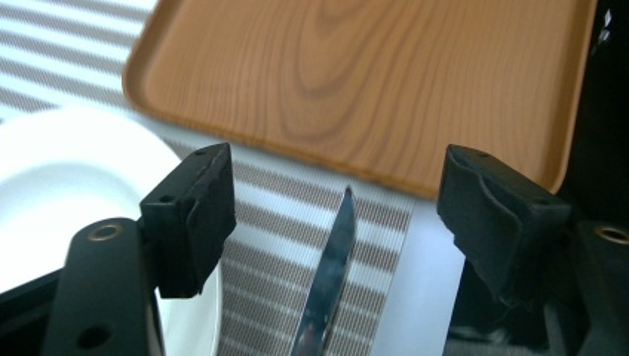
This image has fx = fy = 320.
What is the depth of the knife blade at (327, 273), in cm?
16.6
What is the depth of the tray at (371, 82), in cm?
18.6
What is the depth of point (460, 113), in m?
0.18
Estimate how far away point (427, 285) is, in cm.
16.2
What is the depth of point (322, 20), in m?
0.21
